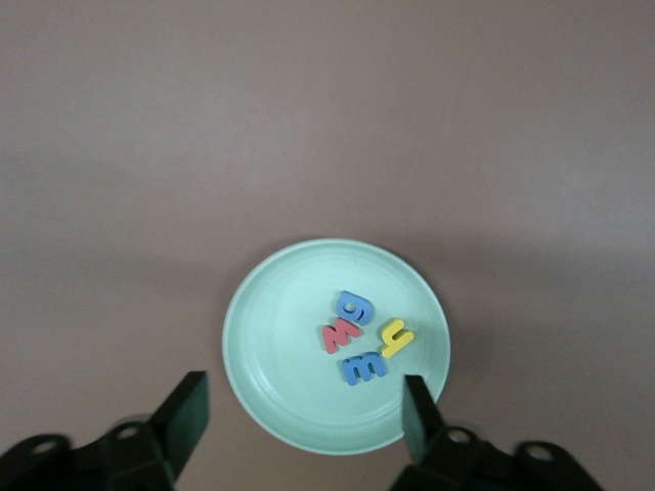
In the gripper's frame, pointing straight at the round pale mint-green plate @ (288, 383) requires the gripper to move down.
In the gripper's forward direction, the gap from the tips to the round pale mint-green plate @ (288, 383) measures 21 centimetres.
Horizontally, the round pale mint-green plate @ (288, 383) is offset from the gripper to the left.
